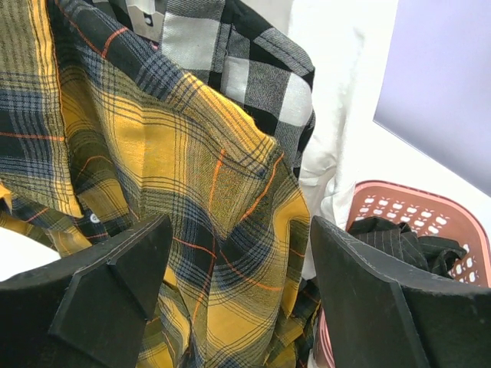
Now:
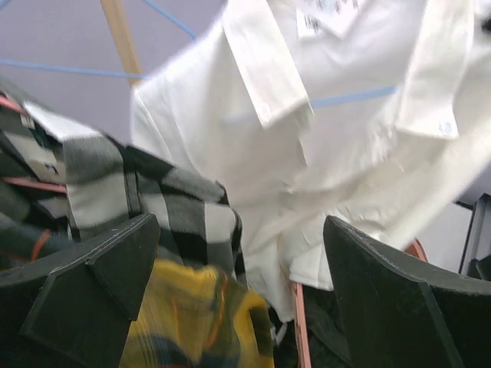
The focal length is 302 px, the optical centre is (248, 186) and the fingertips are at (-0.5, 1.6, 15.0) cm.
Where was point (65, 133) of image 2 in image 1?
out of view
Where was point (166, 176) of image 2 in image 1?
[261, 35]
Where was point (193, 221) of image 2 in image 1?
[270, 97]
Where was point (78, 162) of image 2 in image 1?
out of view
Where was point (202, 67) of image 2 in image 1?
out of view
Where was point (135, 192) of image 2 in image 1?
[223, 48]
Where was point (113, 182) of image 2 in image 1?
[207, 28]
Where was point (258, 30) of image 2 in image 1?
out of view
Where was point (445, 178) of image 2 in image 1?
out of view
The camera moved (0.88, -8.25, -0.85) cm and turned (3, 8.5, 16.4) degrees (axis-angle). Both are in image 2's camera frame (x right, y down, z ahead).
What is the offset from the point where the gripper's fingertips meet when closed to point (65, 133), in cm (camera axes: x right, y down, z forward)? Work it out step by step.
Same point in image 1: out of view, so can't triangulate
Depth ≈ 18.8 cm
Right of the camera ≈ -11.6 cm
Down from the camera ≈ -3.4 cm
From the fingertips = (right, down, depth) - fingertips = (-11.6, -3.4, 18.8) - (-0.5, 1.6, 15.0) = (-11.1, -5.0, 3.8) cm
Between the fingers? no
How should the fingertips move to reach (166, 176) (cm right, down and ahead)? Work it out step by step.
Same point in image 1: (261, 35)
Lens distortion: small
Without the rotation = (261, 35) rotated by (-3, -8.5, -16.4) degrees = (176, 61)
Disparity in y = 61 - 176 = -115 px
Pixels from centre = 61 - 186 = -125 px
Depth = (focal length * move down - pixels from centre * move ahead) / disparity = (302 * (-8.25) - (-125) * (-0.85)) / (-115) = (-2491.5 - 106.25) / (-115) = -2597.75 / (-115) = 22.6 cm
Right of the camera = (x - centre x) * depth / focal length = (166 - 248) * 22.6 / 302 = -6.1 cm
Down from the camera = (y - centre y) * depth / focal length = (176 - 186) * 22.6 / 302 = -0.7 cm
From the fingertips = (right, down, depth) - fingertips = (-6.1, -0.7, 22.6) - (-0.5, 1.6, 15.0) = (-5.6, -2.3, 7.6) cm
Between the fingers? no
